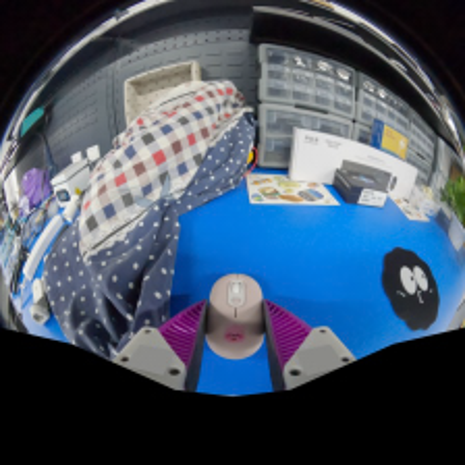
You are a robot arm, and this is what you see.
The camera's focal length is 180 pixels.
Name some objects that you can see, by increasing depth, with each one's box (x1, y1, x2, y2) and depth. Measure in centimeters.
purple object: [264, 301, 311, 370]; 10.0 cm
purple object: [160, 301, 206, 367]; 10.3 cm
checkered polka dot cloth: [44, 108, 255, 359]; 17.2 cm
checkered polka dot cloth: [79, 81, 245, 255]; 25.3 cm
small black box: [334, 162, 392, 208]; 35.3 cm
white box: [289, 129, 417, 199]; 40.0 cm
sticker sheet: [247, 174, 340, 206]; 41.8 cm

